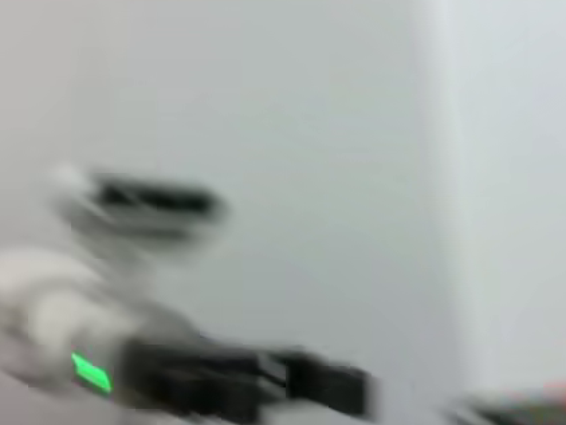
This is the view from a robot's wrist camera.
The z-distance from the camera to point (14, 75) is 77 centimetres.
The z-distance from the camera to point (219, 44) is 86 centimetres.
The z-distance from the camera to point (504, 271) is 81 centimetres.
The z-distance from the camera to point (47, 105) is 78 centimetres.
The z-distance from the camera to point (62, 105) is 79 centimetres.
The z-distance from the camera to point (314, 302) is 86 centimetres.
